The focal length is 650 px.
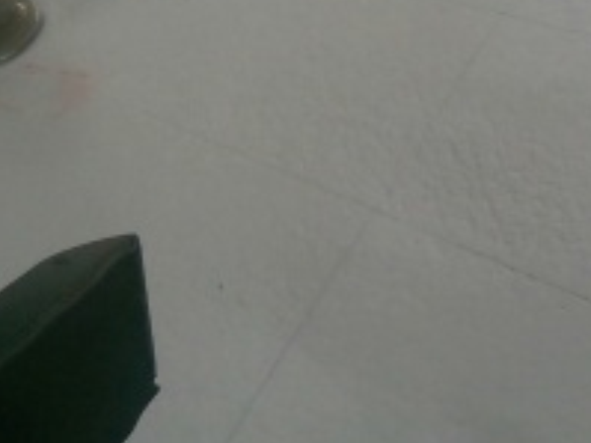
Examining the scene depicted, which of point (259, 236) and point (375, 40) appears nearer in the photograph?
point (259, 236)

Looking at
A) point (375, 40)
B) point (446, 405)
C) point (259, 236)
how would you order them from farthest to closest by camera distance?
point (375, 40) > point (259, 236) > point (446, 405)

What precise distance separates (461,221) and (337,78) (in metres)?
0.079

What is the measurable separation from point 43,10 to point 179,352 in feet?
0.656

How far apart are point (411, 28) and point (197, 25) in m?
0.095

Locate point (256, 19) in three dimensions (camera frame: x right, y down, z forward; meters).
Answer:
(-0.015, -0.084, 0.273)

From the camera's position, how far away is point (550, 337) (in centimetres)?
16.9

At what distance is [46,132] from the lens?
11.06 inches

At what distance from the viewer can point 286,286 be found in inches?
8.10

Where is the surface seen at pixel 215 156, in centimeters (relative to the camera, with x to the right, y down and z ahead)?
(-2.8, -2.4, 24.3)

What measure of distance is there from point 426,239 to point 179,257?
8.4 cm

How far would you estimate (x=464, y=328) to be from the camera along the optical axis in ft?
0.587

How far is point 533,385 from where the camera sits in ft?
0.541

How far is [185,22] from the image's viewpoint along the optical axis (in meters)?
0.287

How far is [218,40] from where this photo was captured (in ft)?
0.900

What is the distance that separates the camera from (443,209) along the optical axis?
0.654 ft

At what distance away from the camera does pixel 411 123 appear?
0.220 metres

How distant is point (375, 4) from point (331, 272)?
11.6cm

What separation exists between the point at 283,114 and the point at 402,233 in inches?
2.77

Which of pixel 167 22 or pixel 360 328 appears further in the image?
pixel 167 22

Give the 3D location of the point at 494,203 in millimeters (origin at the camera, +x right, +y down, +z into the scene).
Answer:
(62, -6, 194)

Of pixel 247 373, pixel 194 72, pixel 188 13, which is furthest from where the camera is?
pixel 188 13

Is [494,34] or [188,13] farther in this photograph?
[188,13]
